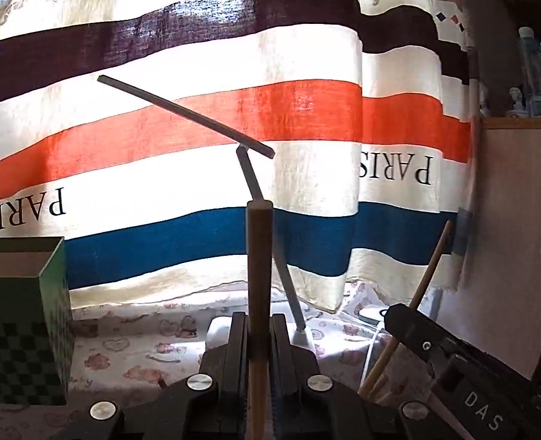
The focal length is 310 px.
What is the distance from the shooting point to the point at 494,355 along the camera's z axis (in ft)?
1.100

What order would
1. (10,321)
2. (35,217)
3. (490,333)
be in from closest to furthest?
1. (10,321)
2. (35,217)
3. (490,333)

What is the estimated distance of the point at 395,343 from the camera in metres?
0.173

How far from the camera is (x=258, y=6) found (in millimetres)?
298

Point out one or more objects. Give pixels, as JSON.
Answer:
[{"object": "wooden chopstick", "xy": [258, 277]}]

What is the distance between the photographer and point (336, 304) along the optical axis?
34.1 cm

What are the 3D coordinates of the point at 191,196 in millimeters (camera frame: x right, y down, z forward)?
(-95, -29, 367)

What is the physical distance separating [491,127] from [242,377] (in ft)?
1.571

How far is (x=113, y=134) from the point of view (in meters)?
0.335

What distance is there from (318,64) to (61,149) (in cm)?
31.2

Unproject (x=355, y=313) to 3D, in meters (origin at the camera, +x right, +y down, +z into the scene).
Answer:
(0.138, 0.148, 0.476)

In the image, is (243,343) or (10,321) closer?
(243,343)

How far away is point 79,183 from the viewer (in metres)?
0.328

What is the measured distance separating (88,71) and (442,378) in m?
0.420

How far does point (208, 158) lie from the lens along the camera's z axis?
0.358 metres

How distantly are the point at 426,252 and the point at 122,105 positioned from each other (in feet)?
1.341

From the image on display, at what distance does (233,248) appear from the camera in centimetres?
40.0

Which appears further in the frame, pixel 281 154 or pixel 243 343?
pixel 281 154
